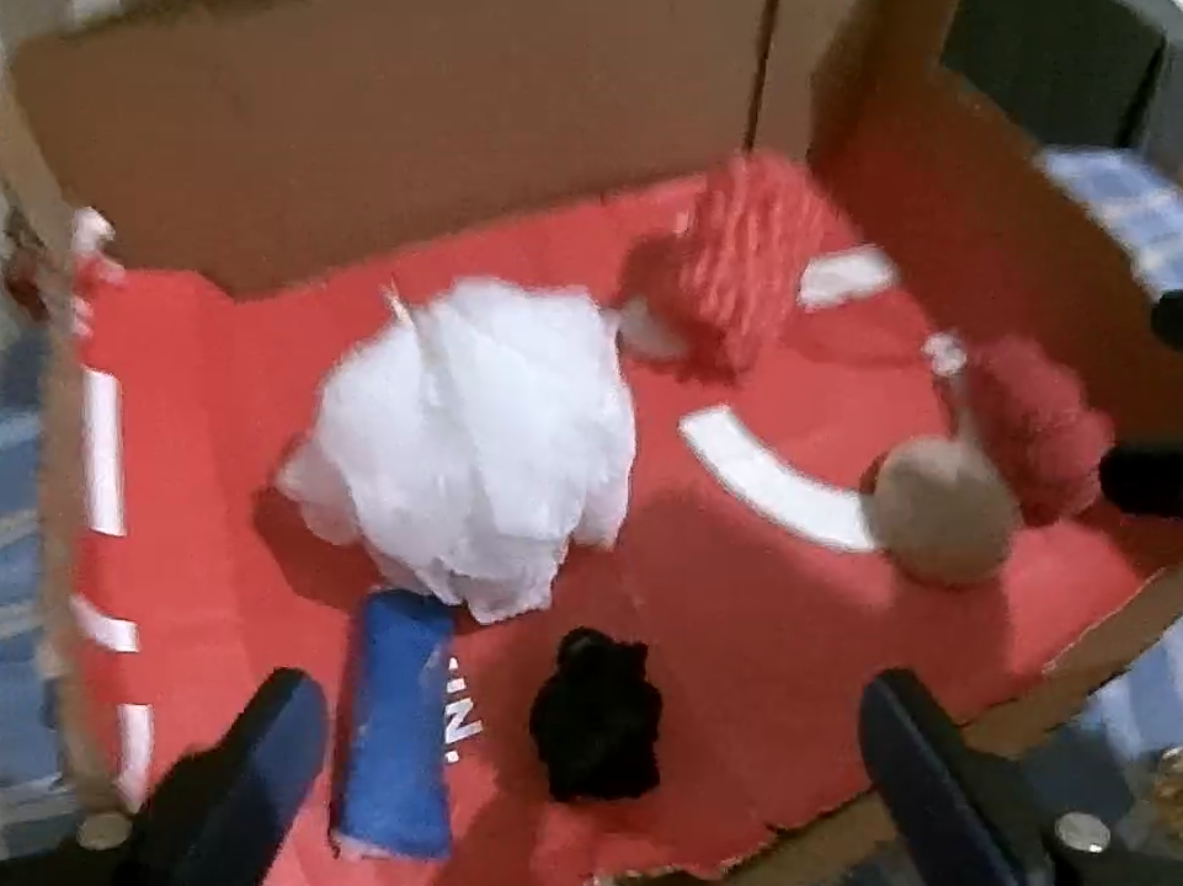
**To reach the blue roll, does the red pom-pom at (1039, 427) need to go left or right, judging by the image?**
left

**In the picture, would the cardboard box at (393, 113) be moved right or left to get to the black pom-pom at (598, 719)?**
right

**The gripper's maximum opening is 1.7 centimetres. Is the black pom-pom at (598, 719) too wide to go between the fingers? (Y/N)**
Y

